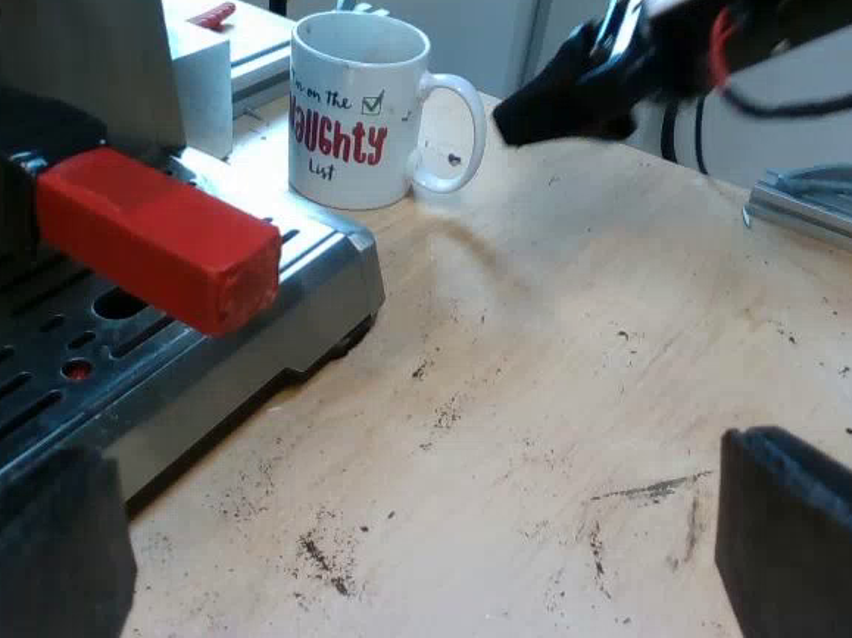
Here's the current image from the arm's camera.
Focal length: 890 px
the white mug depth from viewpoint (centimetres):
49.6
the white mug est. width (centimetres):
11.4
